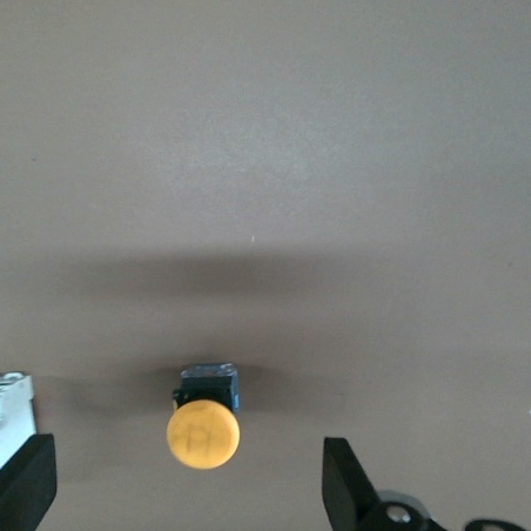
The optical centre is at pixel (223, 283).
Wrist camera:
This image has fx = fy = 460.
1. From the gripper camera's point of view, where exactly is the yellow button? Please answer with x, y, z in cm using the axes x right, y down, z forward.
(-1.1, 7.8, 24.3)
